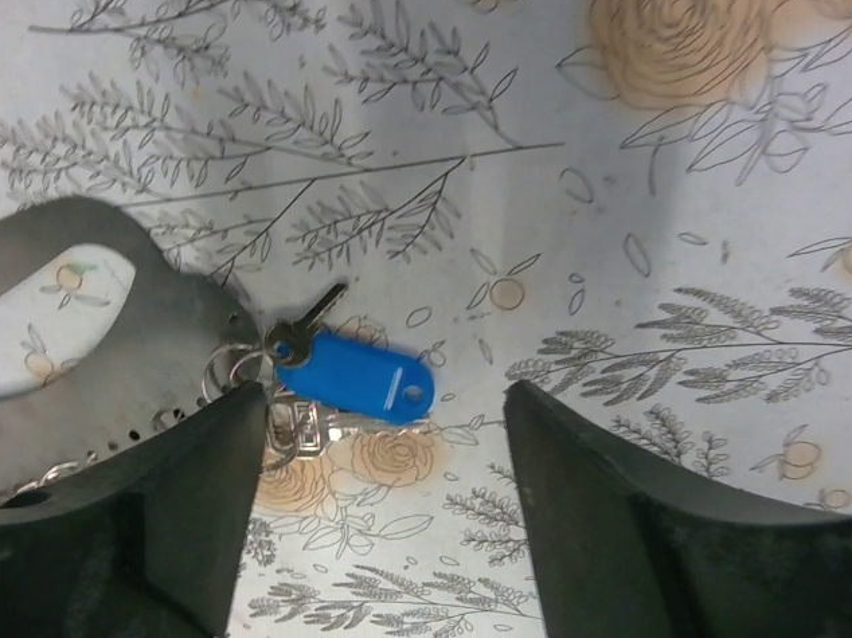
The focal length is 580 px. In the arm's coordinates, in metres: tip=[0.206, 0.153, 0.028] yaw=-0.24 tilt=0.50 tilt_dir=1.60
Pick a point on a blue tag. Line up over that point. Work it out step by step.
Blue tag: pixel (368, 382)
Spot straight below the gripper: (396, 358)
Error right in the image ~ -0.008 m
Error up in the image ~ -0.007 m
Image right, in the arm's axes = (cos(yaw), sin(yaw)) = (cos(-0.24), sin(-0.24)) = (0.971, -0.238)
Image up, in the arm's axes = (-sin(yaw), cos(yaw)) = (0.238, 0.971)
Move = error right * image right + error up * image up = -0.008 * (0.971, -0.238) + (-0.007) * (0.238, 0.971) = (-0.009, -0.005) m
Target = tip + move = (0.206, 0.153) + (-0.009, -0.005) = (0.197, 0.148) m
Length of the move = sqrt((-0.009)**2 + (-0.005)**2) = 0.010 m
Lined up before the move (within 0.02 m)? 0.010 < 0.02, so yes
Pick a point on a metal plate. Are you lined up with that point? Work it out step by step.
Metal plate: pixel (0, 439)
Spot straight below the gripper: (396, 358)
Error right in the image ~ -0.142 m
Error up in the image ~ -0.042 m
Image right, in the arm's axes = (cos(yaw), sin(yaw)) = (cos(-0.24), sin(-0.24)) = (0.971, -0.238)
Image up, in the arm's axes = (-sin(yaw), cos(yaw)) = (0.238, 0.971)
Move = error right * image right + error up * image up = -0.142 * (0.971, -0.238) + (-0.042) * (0.238, 0.971) = (-0.148, -0.007) m
Target = tip + move = (0.206, 0.153) + (-0.148, -0.007) = (0.058, 0.146) m
Length of the move = sqrt((-0.148)**2 + (-0.007)**2) = 0.148 m
Lined up (within 0.02 m)? 0.148 >= 0.02, so no
